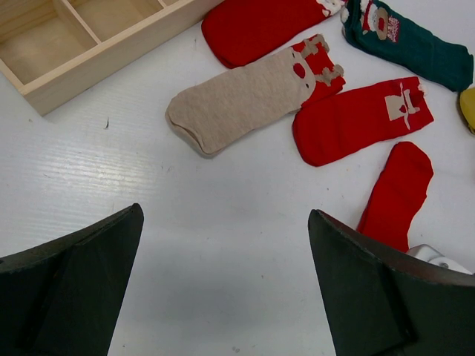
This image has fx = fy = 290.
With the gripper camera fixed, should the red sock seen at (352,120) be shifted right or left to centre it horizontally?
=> left
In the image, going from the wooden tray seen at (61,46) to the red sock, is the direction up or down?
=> down
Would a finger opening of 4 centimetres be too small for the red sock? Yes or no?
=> yes
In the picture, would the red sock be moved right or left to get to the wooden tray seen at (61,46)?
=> left
